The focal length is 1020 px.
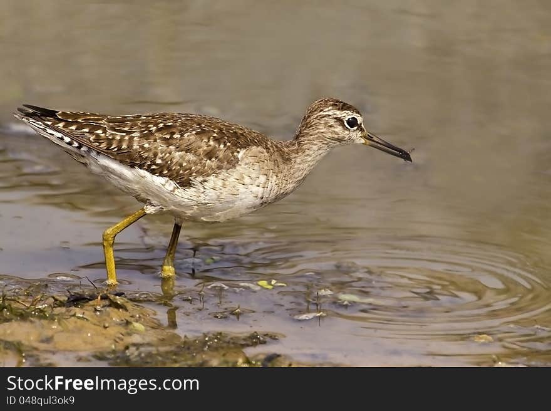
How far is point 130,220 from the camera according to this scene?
11.0m

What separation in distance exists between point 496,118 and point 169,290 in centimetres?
758

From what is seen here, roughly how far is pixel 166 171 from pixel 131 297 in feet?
4.38

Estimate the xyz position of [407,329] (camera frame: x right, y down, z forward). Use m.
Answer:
(1.28, 1.20, 9.83)

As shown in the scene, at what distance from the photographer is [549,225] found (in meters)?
13.1

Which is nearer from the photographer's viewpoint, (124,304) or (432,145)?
(124,304)

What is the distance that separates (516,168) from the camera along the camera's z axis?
14.9 metres

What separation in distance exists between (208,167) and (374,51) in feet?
26.8

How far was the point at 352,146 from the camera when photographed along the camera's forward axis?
1584 centimetres

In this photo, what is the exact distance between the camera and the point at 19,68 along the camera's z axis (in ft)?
57.5

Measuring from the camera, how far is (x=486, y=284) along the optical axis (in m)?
11.2

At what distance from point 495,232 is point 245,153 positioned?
391 cm

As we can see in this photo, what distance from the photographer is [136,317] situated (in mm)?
9250

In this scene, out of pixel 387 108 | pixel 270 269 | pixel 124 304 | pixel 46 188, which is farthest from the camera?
pixel 387 108

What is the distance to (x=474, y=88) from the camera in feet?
56.0

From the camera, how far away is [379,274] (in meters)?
11.4

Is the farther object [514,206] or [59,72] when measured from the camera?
[59,72]

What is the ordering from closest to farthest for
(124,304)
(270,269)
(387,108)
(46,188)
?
1. (124,304)
2. (270,269)
3. (46,188)
4. (387,108)

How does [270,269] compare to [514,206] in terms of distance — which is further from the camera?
[514,206]

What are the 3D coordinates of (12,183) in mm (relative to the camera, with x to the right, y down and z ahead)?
(-3523, -289, 13656)

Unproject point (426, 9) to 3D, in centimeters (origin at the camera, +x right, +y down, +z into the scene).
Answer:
(279, -363, 1886)

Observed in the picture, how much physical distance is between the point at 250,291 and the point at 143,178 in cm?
162

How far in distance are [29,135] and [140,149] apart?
17.5 feet
